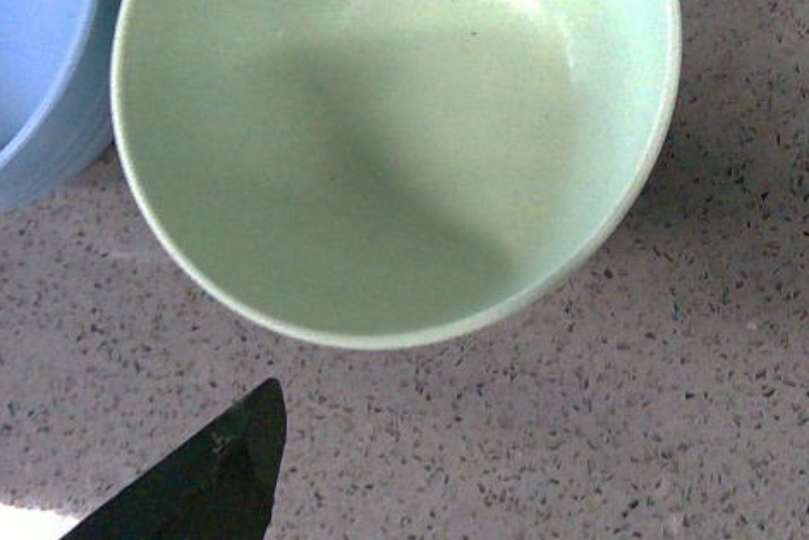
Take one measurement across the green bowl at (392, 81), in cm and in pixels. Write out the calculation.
Actual span: about 12.9 cm
Opposite edges: (112, 85), (677, 85)
Span in pixels = 677 - 112 = 565 px
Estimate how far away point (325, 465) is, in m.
0.20
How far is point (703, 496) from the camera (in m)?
0.18
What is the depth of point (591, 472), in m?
0.19
